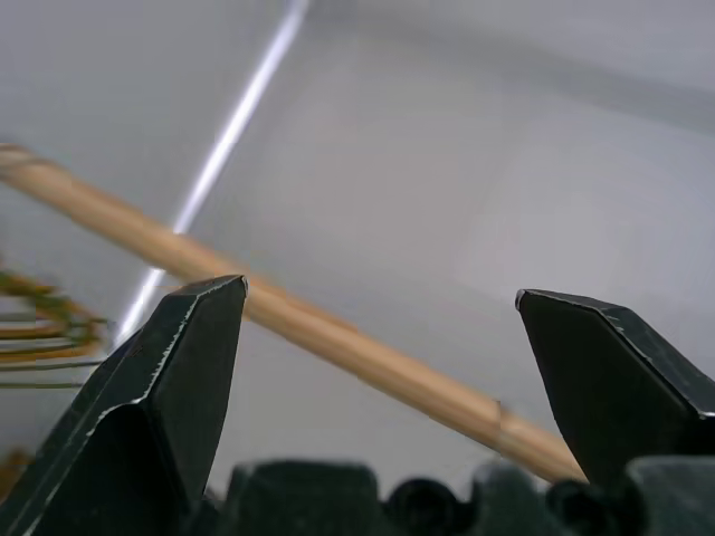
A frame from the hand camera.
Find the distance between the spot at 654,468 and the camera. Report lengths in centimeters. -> 5.2 centimeters
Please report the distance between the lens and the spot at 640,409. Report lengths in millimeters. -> 65 millimeters
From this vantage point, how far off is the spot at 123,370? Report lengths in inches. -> 2.5 inches
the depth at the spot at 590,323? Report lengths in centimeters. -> 7.6 centimeters
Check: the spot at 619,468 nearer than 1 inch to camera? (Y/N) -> N
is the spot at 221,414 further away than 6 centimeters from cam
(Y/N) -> Y
